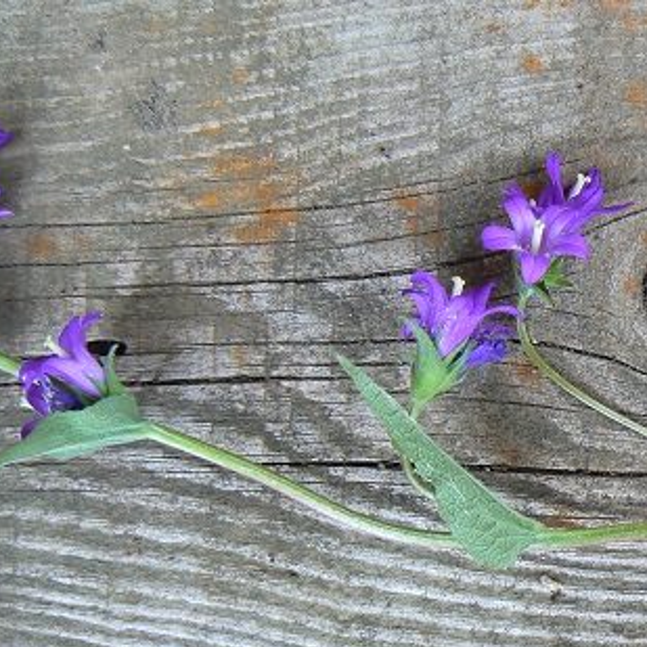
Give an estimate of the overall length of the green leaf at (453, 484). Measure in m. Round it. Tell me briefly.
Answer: At its longest, the green leaf at (453, 484) measures roughly 0.07 metres.
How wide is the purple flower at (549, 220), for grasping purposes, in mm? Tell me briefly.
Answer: In reality, the purple flower at (549, 220) is 36 millimetres wide.
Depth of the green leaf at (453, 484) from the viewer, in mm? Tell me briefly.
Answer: From where the picture was taken, the green leaf at (453, 484) is about 465 millimetres away.
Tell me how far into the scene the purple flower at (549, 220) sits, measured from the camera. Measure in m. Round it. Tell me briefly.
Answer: From the viewpoint of this photo, the purple flower at (549, 220) is 0.49 metres away.
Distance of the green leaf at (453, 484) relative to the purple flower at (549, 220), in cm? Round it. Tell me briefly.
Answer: distance from the purple flower at (549, 220) to the green leaf at (453, 484) is roughly 8 centimetres
